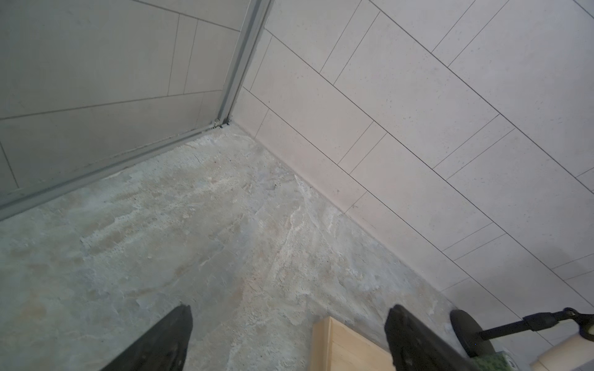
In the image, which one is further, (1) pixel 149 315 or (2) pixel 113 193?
(2) pixel 113 193

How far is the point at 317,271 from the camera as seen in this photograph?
0.352 meters

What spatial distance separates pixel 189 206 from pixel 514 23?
0.583 metres

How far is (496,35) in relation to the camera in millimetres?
351

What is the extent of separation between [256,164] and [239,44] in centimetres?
21.5

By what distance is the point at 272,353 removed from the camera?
0.240 m

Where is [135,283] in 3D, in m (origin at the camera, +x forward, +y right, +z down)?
(0.214, -0.158, 0.085)

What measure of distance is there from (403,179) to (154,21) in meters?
0.527

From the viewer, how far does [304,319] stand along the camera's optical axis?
0.286 m

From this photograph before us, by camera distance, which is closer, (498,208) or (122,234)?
(122,234)

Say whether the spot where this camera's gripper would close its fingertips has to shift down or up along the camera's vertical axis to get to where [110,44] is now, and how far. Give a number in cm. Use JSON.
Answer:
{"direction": "up", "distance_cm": 20.5}

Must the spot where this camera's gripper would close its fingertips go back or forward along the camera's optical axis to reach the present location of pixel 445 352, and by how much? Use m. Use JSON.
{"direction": "back", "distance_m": 0.032}

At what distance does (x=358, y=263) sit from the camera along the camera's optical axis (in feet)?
1.374

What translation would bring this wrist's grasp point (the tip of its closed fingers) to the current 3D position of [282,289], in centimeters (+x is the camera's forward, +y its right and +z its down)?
(20.4, -0.7, 7.7)

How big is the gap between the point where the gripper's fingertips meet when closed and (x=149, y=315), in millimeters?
185

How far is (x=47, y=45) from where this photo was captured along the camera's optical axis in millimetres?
188

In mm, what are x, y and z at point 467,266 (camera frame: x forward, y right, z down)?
(512, 445, 165)

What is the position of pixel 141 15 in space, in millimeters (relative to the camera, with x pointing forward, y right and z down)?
(233, -164, -189)

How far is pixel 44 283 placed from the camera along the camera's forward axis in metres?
0.181

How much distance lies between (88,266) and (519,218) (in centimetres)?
71.9

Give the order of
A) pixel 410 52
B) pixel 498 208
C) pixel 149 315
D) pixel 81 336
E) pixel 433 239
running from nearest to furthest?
1. pixel 81 336
2. pixel 149 315
3. pixel 410 52
4. pixel 498 208
5. pixel 433 239

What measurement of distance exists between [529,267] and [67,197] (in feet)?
2.722

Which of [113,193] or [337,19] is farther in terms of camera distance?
[337,19]

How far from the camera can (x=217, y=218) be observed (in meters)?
0.314

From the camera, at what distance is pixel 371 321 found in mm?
344

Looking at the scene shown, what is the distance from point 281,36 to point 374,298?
0.554 meters

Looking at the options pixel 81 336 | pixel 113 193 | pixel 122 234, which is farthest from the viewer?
pixel 113 193
